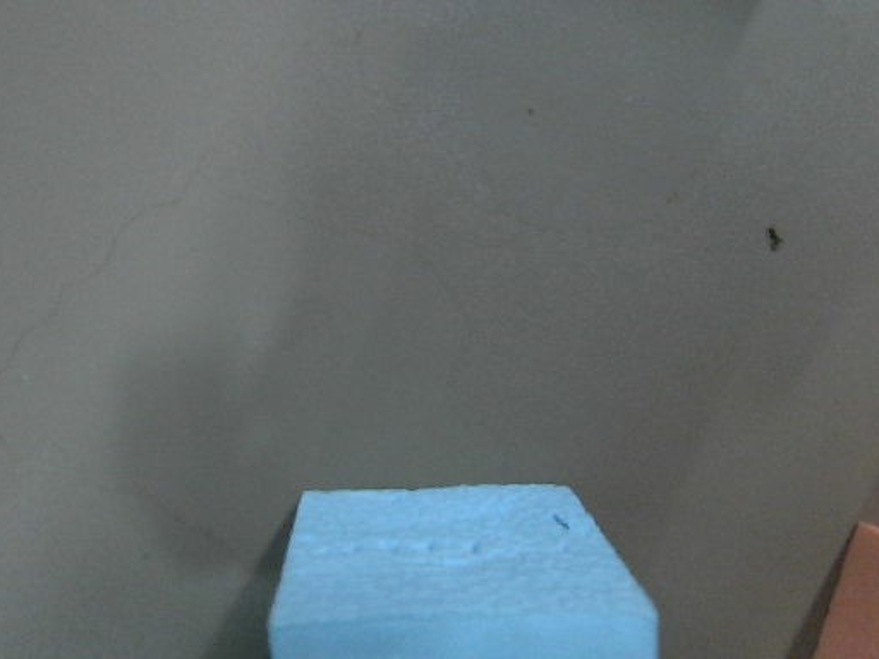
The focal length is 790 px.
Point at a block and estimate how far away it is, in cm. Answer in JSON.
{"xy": [486, 572], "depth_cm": 12.7}
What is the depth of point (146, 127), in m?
0.17
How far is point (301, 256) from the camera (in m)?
0.17
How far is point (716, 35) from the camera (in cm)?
17.3
